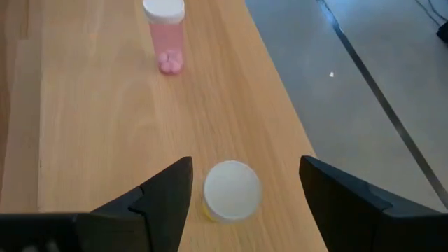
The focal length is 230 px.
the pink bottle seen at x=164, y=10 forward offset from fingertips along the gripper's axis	0.064 m
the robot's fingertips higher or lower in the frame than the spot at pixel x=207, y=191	higher
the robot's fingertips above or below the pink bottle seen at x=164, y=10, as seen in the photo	below
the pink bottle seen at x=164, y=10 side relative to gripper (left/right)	left
